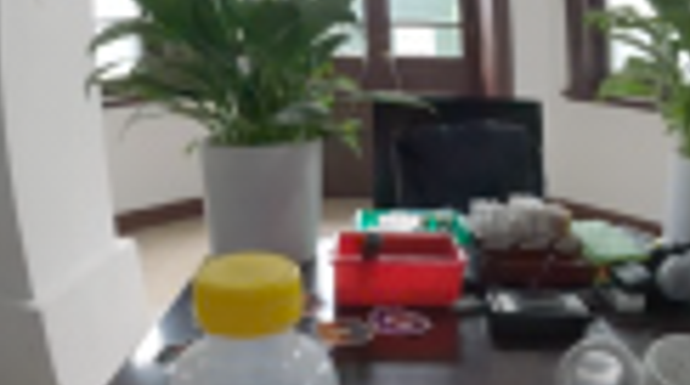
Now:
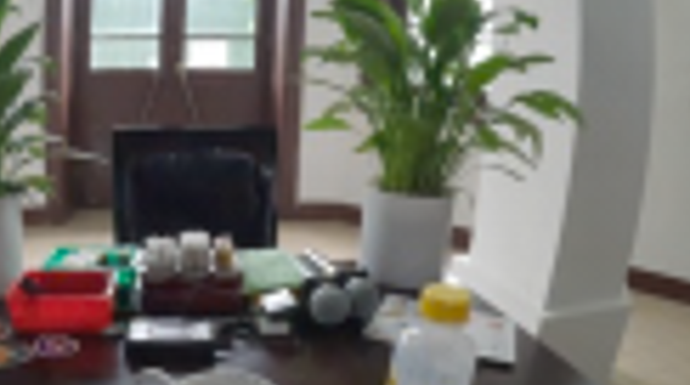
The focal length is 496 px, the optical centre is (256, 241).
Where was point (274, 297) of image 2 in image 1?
[626, 268]
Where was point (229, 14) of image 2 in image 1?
[432, 1]
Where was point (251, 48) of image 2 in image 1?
[458, 36]
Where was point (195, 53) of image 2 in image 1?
[402, 41]
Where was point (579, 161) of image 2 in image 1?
out of view
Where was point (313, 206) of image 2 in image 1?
hidden
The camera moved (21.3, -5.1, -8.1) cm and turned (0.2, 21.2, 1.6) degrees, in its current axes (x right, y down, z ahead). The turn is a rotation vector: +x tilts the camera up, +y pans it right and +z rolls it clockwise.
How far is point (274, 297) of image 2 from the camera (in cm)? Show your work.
Same point in image 1: (626, 268)
Lens distortion: too large to triangulate
Depth ~ 65.5 cm
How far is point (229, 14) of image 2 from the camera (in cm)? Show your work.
Same point in image 1: (432, 1)
Lens distortion: too large to triangulate
Depth ~ 358.2 cm
